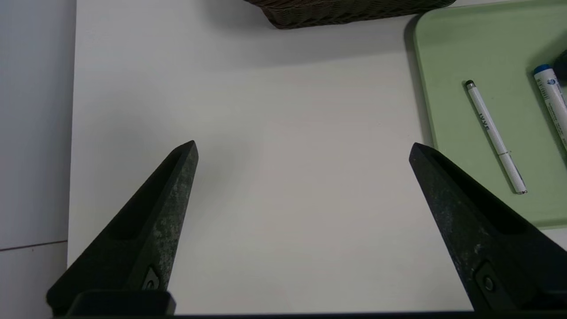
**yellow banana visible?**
No

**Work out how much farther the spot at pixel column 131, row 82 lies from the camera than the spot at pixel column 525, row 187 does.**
by 0.051 meters

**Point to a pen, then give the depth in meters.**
column 495, row 134, 0.318 meters

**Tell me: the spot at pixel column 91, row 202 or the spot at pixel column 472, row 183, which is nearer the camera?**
The spot at pixel column 472, row 183 is closer to the camera.

